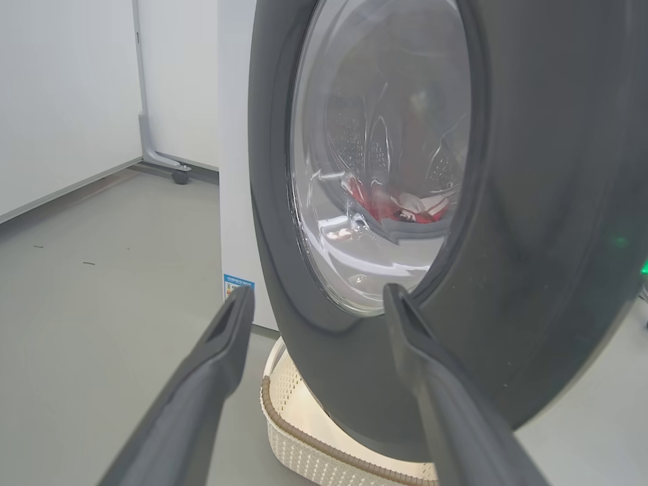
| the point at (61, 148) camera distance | 88.6 centimeters |
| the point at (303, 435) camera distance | 37.2 centimeters |
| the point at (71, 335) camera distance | 60.2 centimeters |
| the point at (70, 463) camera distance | 42.2 centimeters |
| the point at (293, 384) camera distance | 55.4 centimeters |
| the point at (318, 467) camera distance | 40.2 centimeters |
